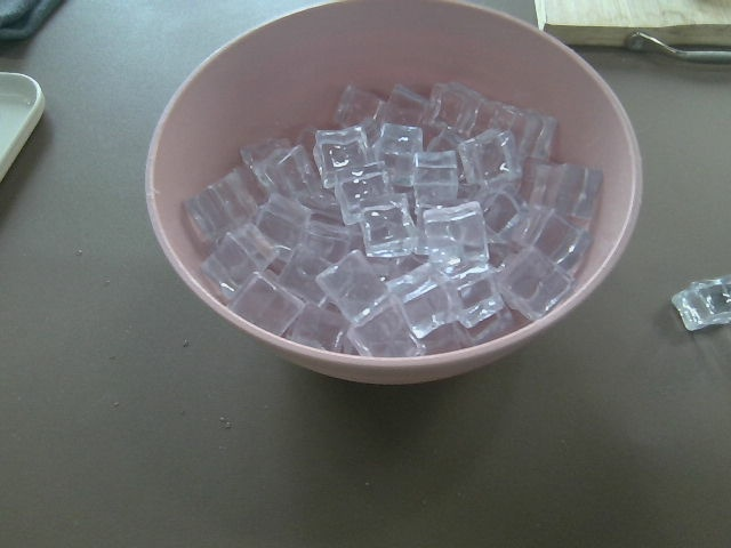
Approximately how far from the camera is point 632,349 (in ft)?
0.90

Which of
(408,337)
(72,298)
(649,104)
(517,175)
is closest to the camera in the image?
(408,337)

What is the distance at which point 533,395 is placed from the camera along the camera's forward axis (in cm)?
26.3

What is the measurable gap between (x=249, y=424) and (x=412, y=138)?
0.537ft

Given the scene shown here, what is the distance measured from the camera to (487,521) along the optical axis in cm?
23.6

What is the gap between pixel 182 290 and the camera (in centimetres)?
29.1

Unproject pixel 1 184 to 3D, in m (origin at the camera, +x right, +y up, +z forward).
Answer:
(-0.224, 0.057, 0.326)

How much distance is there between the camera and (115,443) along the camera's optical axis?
0.827ft

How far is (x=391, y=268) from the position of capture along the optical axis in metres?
0.24

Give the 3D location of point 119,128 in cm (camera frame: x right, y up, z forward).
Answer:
(-16.1, 9.7, 34.7)

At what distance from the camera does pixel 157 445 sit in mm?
252

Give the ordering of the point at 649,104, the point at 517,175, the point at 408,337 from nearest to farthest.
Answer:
the point at 408,337 < the point at 517,175 < the point at 649,104

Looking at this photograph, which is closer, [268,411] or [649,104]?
[268,411]

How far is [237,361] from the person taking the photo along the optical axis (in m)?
0.27

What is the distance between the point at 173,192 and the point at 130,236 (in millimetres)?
96

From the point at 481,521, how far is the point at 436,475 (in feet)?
0.09

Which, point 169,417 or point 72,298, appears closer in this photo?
point 169,417

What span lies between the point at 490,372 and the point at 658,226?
0.14 meters

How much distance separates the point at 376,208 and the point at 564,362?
0.12 meters

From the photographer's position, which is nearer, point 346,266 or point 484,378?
point 346,266

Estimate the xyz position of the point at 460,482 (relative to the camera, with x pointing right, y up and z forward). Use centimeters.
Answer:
(4.3, -9.4, 24.4)

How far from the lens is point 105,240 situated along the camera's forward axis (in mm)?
306

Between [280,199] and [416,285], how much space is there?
7.9 cm
